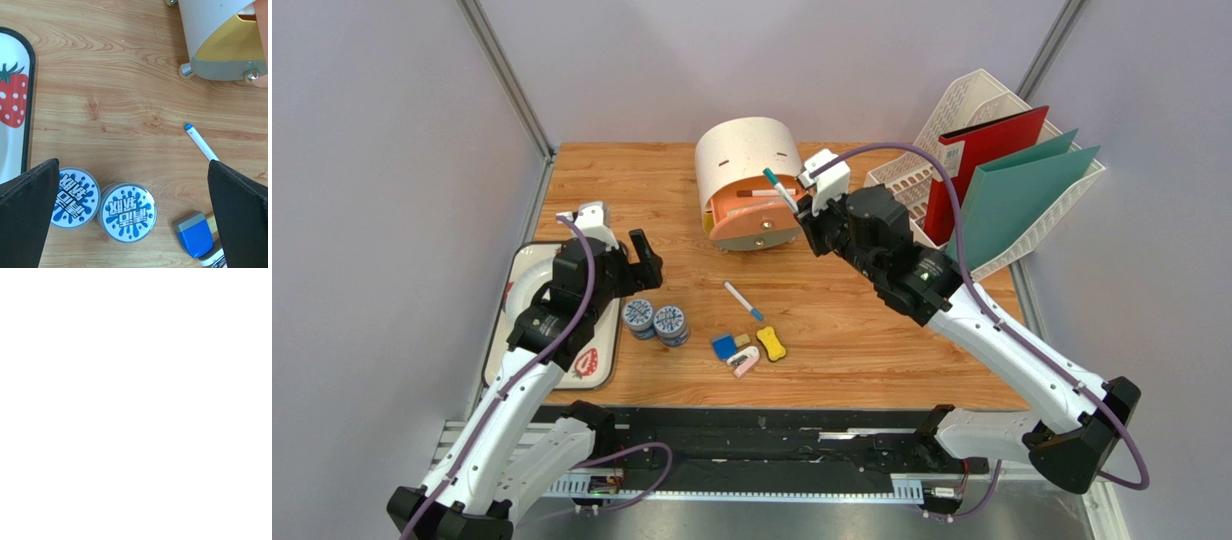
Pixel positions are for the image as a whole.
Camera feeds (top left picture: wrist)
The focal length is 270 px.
How far sideways must you move the gripper to be aligned with the tray seen at <11, 52>? No need to be exact.
=> left 16 centimetres
Tool tip moves 10 centimetres along its heading. Still short of the tray seen at <11, 52> afterwards? (Y/N)
=> Y
